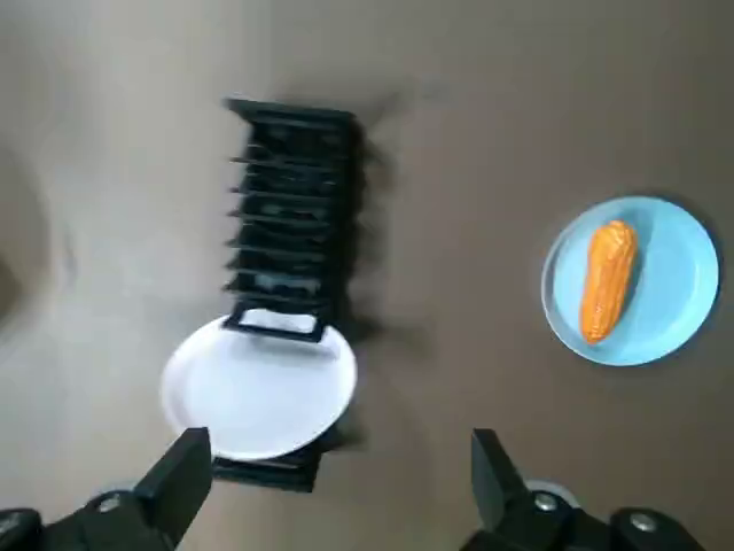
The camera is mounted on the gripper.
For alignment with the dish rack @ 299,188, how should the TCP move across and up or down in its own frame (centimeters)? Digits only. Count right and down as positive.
-6.4, -11.0

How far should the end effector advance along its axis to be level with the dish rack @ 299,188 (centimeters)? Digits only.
32.0

